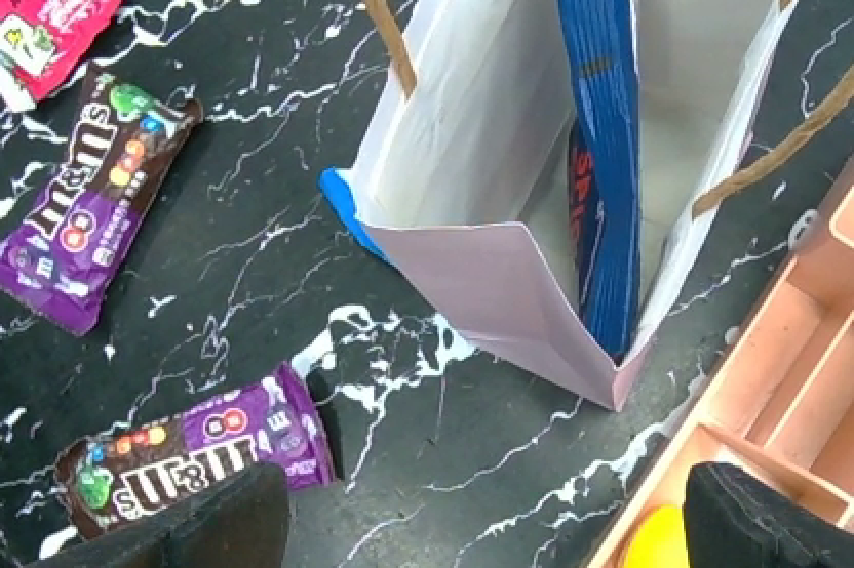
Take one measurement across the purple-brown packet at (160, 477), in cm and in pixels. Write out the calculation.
Actual span ~ 12.5 cm
Edge pixels: (71, 511), (319, 418)
Span in the image = sqrt((319 - 71)**2 + (511 - 418)**2) = 265 px
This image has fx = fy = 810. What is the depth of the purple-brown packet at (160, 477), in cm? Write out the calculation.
Depth = focal length * actual span / span in the image = 810 * 12.5 / 265 = 38.2 cm
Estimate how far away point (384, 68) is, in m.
0.411
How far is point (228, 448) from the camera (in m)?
0.372
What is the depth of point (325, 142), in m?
0.404
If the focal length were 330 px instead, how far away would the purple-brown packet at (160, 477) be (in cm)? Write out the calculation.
Depth = focal length * actual span / span in the image = 330 * 12.5 / 265 = 15.6 cm
